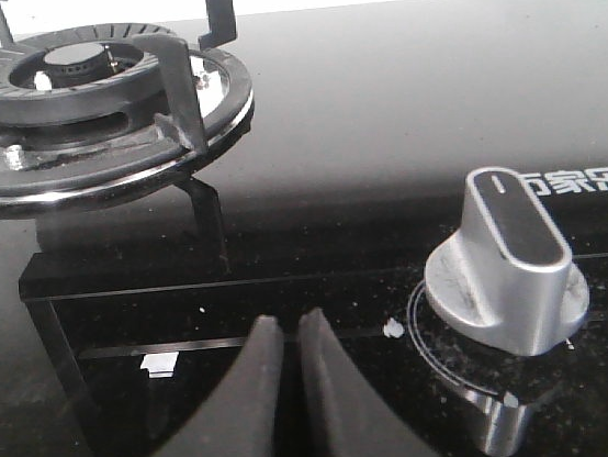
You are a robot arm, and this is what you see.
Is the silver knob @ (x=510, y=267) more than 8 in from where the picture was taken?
no
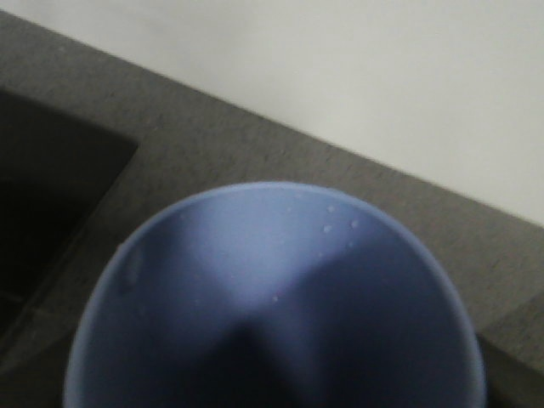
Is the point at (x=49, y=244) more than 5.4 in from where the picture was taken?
yes
